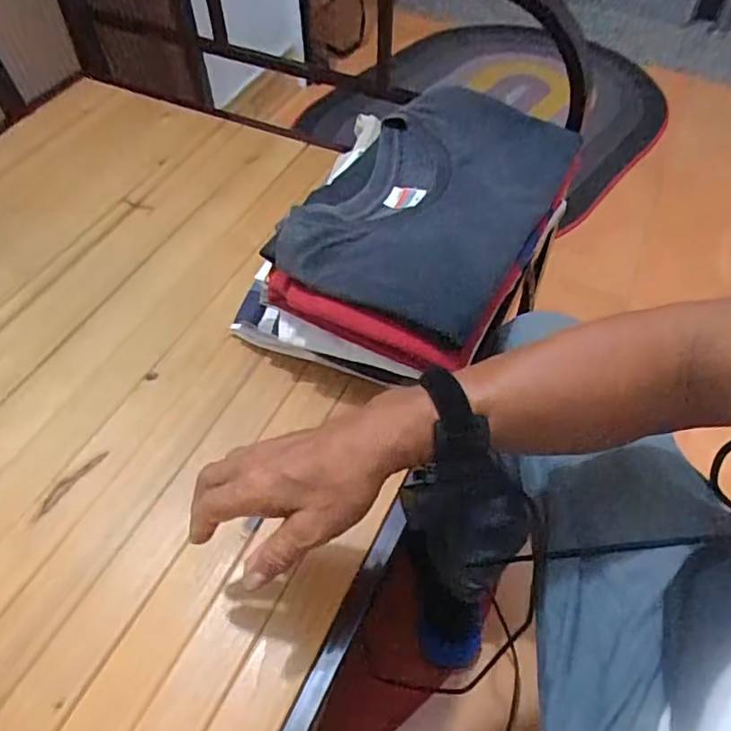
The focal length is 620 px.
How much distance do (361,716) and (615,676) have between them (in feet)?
1.361

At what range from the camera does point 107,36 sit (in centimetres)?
129.6

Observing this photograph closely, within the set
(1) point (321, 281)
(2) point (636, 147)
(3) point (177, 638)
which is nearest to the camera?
(3) point (177, 638)

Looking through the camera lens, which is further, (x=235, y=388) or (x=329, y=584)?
(x=235, y=388)

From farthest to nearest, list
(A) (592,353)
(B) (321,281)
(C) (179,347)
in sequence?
(C) (179,347) → (B) (321,281) → (A) (592,353)

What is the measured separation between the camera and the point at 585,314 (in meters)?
1.515

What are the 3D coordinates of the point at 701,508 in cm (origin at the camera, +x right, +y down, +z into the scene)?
(28.7, 12.2, 50.7)

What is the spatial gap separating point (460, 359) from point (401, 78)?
1.894 metres

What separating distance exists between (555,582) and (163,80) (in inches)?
53.79

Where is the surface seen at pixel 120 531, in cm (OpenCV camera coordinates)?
(-22.5, 15.4, 58.2)

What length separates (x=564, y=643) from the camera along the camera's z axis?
46.9 cm

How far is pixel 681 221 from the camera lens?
149.9 centimetres

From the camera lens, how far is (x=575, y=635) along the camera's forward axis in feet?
1.537

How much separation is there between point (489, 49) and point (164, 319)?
226.2cm

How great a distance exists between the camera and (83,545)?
575mm

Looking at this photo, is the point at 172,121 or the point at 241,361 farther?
the point at 172,121

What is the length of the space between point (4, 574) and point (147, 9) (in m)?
1.100

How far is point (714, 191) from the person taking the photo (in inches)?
59.41

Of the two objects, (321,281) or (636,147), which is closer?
(321,281)

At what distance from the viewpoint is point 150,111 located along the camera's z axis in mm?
1168

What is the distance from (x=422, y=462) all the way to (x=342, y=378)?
11.51 inches

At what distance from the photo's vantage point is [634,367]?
0.381m

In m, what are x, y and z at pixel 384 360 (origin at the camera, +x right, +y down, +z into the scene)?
(0.020, -0.004, 0.613)
